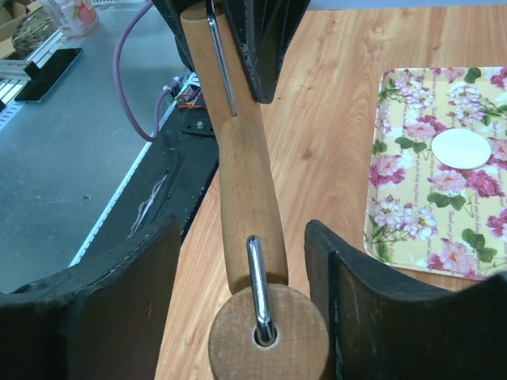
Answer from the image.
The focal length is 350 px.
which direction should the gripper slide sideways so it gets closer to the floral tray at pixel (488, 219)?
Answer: right
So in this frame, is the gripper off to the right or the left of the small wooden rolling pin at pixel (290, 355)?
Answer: left
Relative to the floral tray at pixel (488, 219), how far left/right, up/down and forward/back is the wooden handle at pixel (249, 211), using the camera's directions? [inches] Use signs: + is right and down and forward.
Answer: -9.5, -1.1, -8.9
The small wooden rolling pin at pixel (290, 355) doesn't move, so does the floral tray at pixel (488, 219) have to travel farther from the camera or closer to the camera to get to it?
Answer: closer
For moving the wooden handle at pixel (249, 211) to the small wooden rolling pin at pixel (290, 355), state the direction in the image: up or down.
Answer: down
